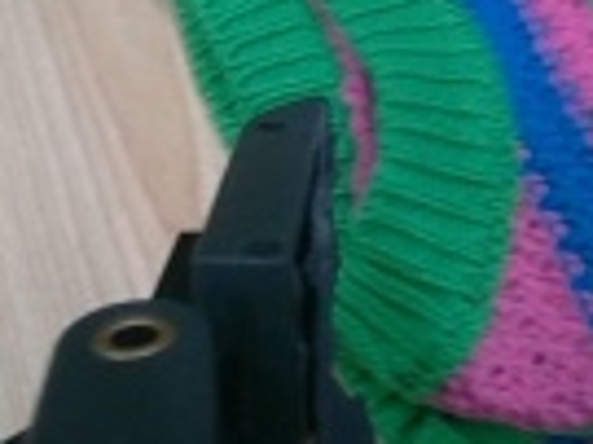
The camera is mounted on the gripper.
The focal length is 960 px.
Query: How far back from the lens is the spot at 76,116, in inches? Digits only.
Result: 6.7
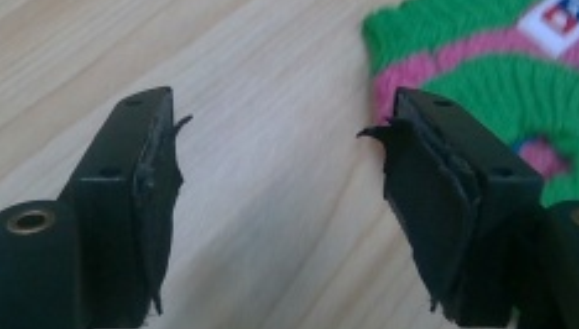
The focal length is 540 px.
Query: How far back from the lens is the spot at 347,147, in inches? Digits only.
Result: 5.6
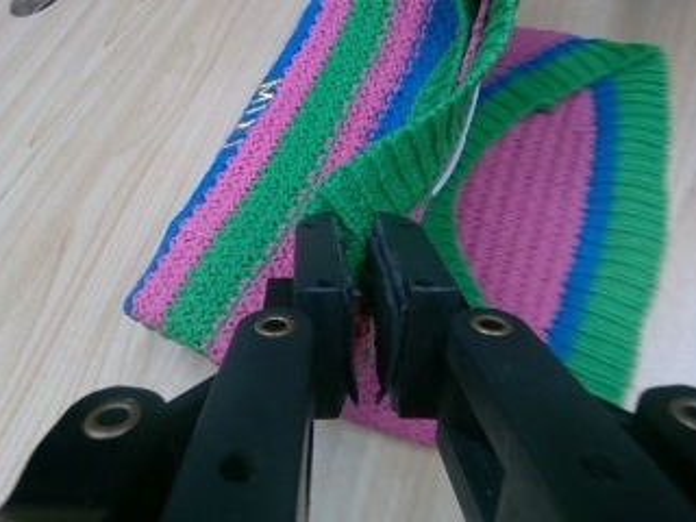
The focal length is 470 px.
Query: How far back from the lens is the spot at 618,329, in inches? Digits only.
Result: 5.5
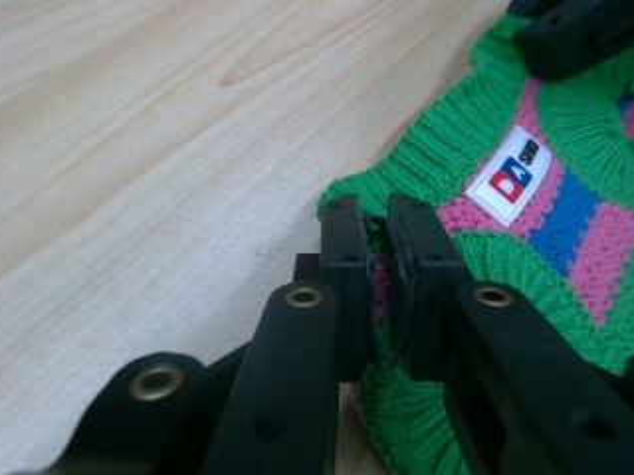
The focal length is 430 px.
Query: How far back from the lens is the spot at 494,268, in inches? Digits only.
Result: 3.9
